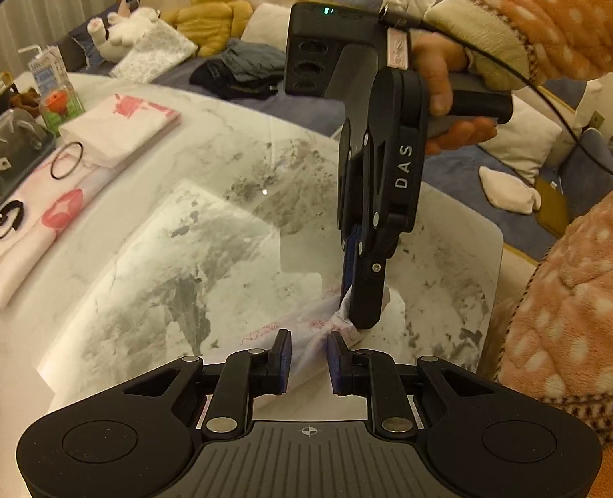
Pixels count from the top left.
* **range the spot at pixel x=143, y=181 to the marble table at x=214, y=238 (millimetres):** 108
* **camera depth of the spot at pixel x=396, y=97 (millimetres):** 117
